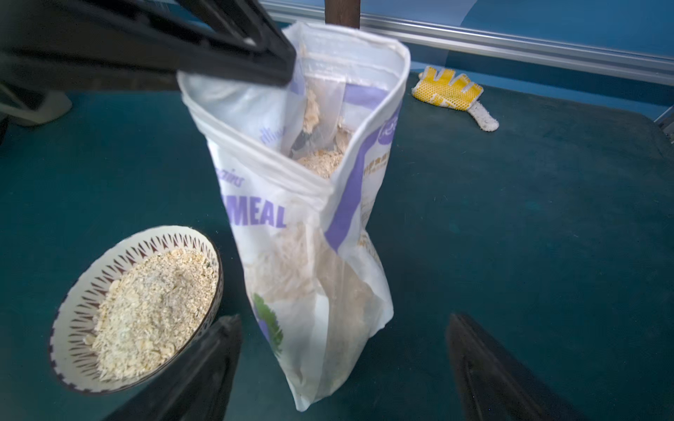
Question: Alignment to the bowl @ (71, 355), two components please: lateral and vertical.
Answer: Go 18.7 centimeters to the left and 7.8 centimeters down.

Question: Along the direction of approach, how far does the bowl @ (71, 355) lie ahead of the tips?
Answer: 3.9 centimeters ahead.

